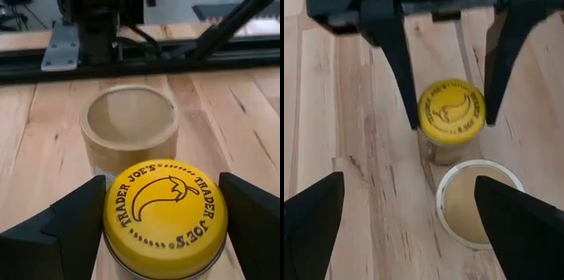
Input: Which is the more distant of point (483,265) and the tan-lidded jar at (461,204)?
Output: Point (483,265).
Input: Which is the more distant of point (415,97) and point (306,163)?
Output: Point (306,163).
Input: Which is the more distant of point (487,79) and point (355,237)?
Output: Point (355,237).
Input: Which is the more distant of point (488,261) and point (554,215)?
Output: Point (488,261).
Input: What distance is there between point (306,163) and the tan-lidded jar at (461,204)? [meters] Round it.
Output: 0.21 m.
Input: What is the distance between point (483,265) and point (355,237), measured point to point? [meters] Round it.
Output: 0.13 m.
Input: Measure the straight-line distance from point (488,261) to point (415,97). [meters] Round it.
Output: 0.19 m.
